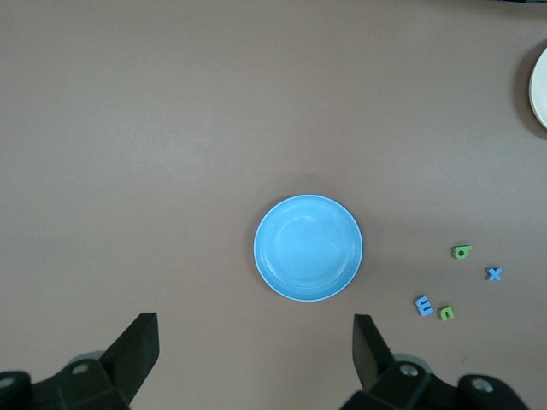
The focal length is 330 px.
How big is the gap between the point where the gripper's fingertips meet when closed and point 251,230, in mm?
470

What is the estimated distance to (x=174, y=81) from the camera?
60.8cm

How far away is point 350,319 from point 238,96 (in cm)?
47.8

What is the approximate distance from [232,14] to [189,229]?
40.3 centimetres

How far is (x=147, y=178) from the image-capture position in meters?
0.622

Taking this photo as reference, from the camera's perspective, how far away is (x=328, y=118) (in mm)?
616

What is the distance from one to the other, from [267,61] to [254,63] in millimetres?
24

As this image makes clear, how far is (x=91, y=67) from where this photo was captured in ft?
1.984

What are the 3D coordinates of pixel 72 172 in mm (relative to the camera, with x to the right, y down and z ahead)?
(-385, -67, 620)

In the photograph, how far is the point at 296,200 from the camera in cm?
60.6

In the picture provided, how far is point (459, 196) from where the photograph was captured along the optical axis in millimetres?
630

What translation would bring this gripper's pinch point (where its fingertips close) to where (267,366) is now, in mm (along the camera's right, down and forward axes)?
(-6, 251, 491)

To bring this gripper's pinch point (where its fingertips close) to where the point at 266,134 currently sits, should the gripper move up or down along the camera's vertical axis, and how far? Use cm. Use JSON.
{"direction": "up", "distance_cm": 20.0}

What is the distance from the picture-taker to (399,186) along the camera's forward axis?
2.057 feet

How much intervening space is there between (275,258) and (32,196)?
1.560 feet

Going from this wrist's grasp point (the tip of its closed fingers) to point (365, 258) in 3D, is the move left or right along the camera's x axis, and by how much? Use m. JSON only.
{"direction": "right", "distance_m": 0.182}

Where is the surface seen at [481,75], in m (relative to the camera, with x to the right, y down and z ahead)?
(0.384, -0.249, 0.613)

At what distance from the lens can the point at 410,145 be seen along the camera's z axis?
0.621 meters

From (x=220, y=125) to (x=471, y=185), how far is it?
489mm

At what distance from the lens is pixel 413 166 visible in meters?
0.624

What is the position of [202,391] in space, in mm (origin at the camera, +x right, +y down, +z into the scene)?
(-149, 367, 660)

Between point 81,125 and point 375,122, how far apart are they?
1.800 feet
